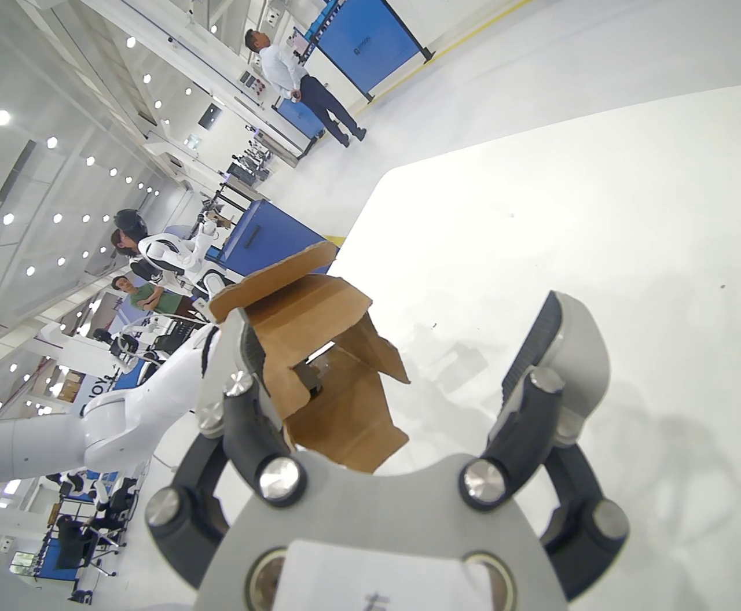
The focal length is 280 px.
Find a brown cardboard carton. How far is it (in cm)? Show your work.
Pixel: (299, 310)
Opposite edges: (268, 267), (384, 460)
Apparent size = sqrt((384 - 268)**2 + (460 - 267)**2) = 225 px
Physical size ~ 13.7 cm
Distance = focal length * physical size / apparent size = 280 * 13.7 / 225 = 17.0 cm
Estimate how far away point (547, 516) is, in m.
0.237
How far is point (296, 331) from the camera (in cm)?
15.8
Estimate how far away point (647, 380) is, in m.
0.233
